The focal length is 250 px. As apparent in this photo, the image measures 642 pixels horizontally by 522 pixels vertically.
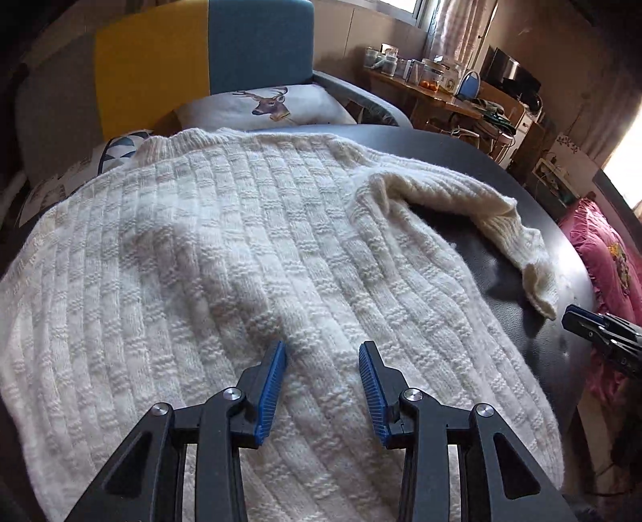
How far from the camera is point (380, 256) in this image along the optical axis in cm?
17.4

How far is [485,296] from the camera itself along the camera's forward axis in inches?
7.56

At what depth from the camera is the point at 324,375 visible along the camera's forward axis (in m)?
0.115

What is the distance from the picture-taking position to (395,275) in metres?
0.172

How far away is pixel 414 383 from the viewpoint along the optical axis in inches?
4.96

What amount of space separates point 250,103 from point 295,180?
51.1 cm

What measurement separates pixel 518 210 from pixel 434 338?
380 mm

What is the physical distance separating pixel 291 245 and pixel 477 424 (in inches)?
6.06

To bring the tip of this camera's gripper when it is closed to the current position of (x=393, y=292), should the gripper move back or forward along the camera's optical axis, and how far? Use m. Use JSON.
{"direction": "forward", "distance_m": 0.034}

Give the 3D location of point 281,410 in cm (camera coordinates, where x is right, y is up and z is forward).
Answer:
(-1.9, -6.4, 10.9)

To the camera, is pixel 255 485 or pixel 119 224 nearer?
pixel 255 485

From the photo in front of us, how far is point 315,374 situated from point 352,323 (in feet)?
0.134

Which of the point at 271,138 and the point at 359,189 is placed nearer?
the point at 359,189

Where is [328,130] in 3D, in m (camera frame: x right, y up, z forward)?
(0.014, 0.238, 0.337)

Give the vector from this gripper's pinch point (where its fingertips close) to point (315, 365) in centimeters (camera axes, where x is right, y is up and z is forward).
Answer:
(-0.2, -0.7, -1.3)

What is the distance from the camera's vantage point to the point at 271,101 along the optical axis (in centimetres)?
54.0

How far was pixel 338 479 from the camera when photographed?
93 mm

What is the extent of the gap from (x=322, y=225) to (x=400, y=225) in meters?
0.068

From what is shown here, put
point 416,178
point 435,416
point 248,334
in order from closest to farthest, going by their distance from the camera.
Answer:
point 435,416
point 248,334
point 416,178

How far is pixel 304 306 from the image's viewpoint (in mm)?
141

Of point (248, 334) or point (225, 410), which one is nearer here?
point (225, 410)

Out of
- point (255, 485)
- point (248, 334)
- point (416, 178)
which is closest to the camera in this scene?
point (255, 485)

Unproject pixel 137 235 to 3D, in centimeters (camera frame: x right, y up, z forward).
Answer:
(-14.2, 3.5, 15.0)

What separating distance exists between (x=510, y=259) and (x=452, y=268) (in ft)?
0.452

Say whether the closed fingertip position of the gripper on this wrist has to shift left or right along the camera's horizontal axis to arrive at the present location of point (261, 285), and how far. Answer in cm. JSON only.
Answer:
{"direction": "left", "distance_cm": 3.4}

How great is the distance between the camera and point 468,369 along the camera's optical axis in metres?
0.133

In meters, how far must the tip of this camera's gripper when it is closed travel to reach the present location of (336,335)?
0.011
